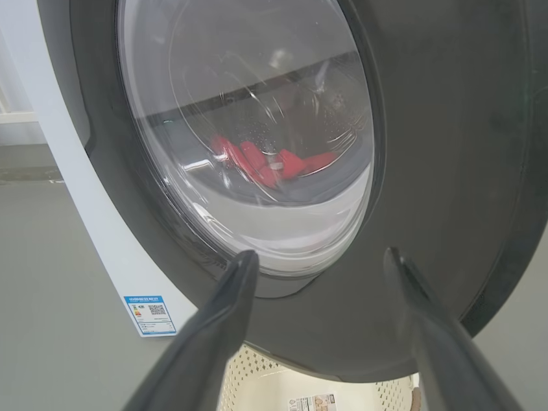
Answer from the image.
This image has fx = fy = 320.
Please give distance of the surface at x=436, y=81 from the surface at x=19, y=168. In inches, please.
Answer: 67 inches.
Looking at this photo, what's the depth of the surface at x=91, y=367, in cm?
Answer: 64 centimeters.
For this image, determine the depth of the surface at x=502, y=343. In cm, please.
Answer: 57 centimeters.
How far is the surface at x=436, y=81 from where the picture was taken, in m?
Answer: 0.14 meters.
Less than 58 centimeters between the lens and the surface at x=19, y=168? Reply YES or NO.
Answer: NO.
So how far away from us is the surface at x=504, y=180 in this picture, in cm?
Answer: 13 centimeters.
